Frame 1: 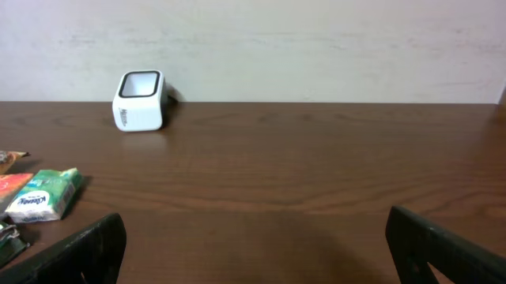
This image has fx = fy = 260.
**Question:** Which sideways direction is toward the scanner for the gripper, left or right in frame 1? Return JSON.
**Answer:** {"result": "left"}

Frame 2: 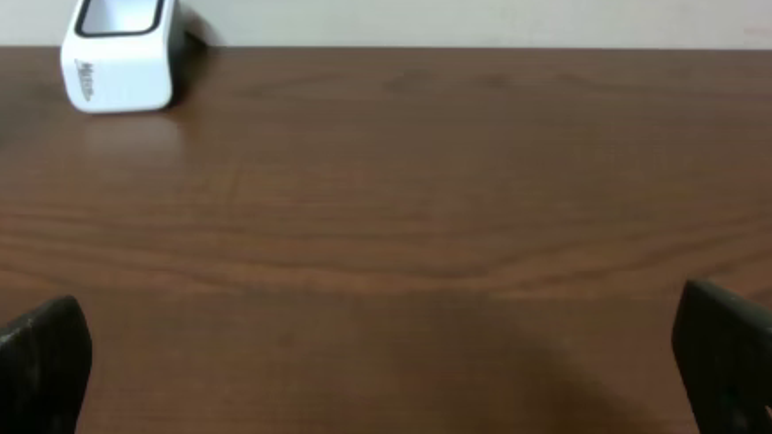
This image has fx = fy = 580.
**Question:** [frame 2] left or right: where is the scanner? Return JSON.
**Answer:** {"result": "left"}

